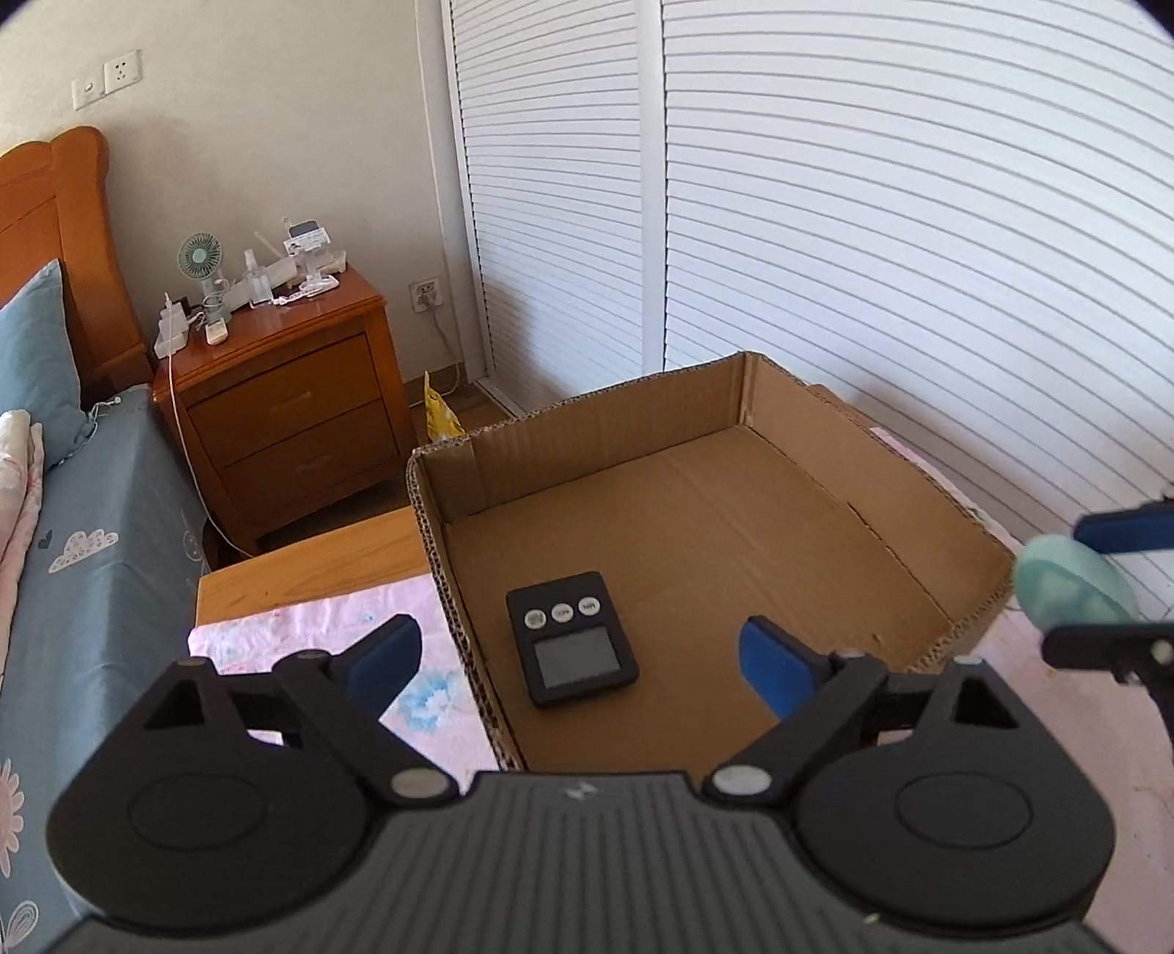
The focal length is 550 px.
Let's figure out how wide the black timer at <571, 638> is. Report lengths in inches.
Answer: 2.0 in
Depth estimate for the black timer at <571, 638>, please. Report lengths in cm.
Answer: 25.9 cm
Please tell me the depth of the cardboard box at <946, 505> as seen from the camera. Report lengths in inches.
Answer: 9.7 in
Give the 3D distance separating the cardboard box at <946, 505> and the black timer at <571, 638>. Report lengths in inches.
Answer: 8.3 in
